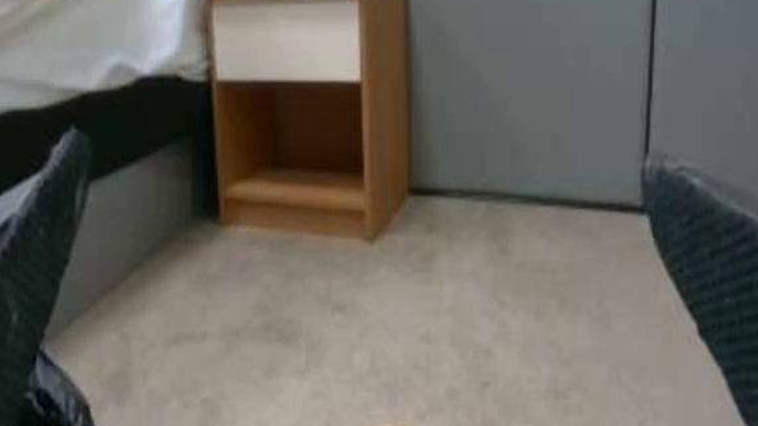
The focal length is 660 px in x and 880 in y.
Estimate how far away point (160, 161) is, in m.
1.433
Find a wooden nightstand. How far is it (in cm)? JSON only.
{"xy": [307, 53], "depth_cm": 138.7}
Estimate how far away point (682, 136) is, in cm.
142.4
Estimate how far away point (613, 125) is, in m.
1.475
